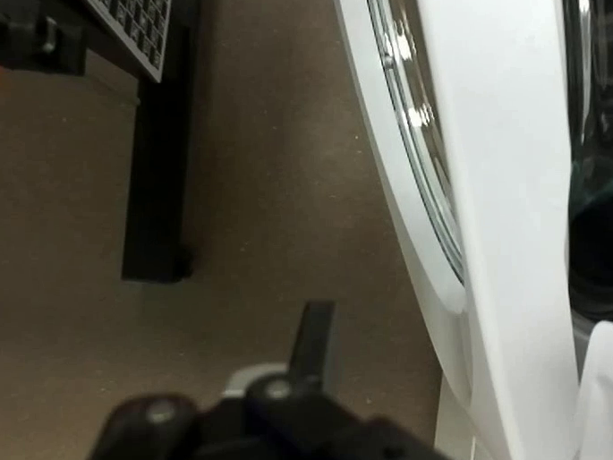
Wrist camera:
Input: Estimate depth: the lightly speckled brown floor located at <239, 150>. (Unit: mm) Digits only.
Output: 949
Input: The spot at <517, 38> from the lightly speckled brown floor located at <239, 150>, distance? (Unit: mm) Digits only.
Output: 775
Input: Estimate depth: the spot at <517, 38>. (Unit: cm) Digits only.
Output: 19.2
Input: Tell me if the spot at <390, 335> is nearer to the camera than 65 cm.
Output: Nope.
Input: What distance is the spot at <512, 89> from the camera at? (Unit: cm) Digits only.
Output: 19.6
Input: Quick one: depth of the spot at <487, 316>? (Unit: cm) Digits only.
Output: 22.2
